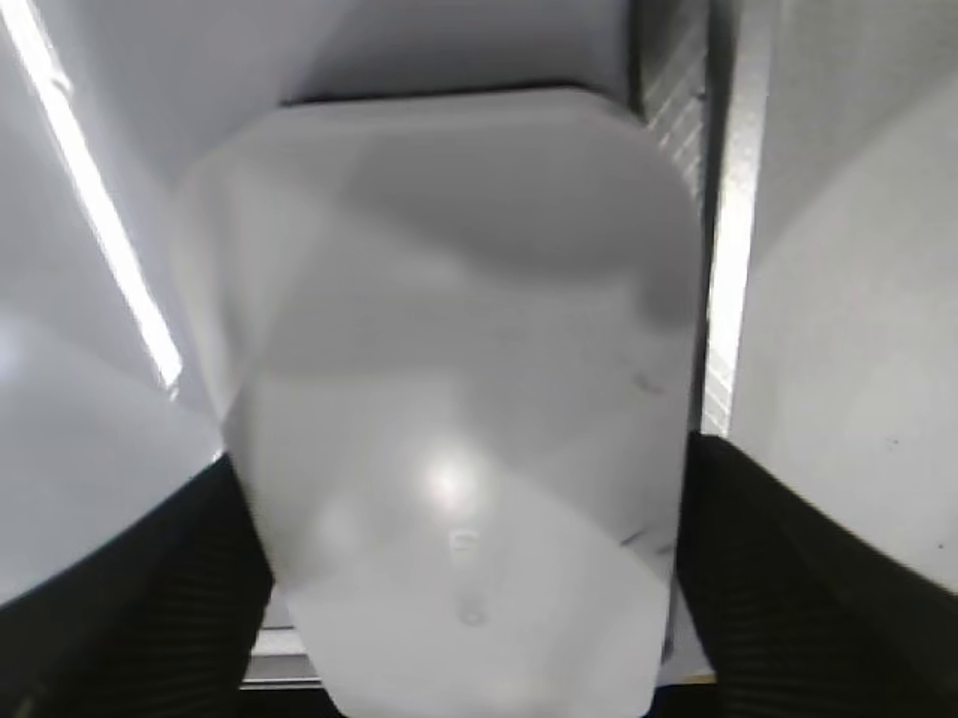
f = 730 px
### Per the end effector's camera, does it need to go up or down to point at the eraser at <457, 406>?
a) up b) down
a) up

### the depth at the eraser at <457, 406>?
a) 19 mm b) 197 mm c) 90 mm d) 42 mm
c) 90 mm

